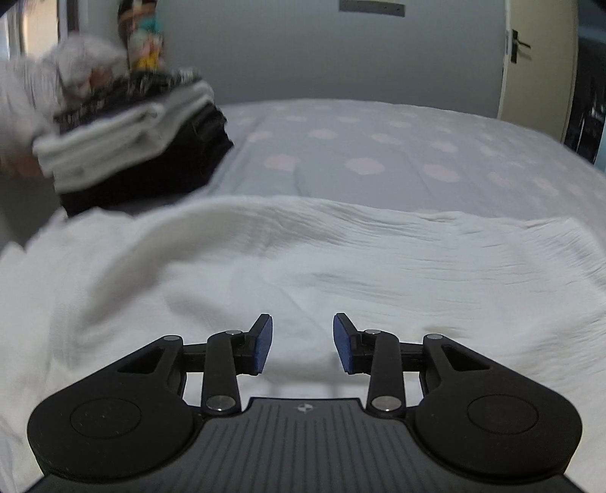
How far does the camera sit from the spot at (149, 103) (millimetres)? Just the number.
Answer:
280
Please compute the straight-line distance between the spot at (111, 328) and the spot at (288, 53). In millimetres, please. Just the number.
Answer:
1742
Is distance camera to the spot at (111, 328) smaller than 100 millimeters?
Answer:
no
Work out how far the spot at (149, 103) is from the spot at (178, 267). In millimetres, please. Just the number.
Answer:
211
What depth would a depth sensor at the camera report for the spot at (288, 53) (millimetres)? Just the number.
Answer:
1401
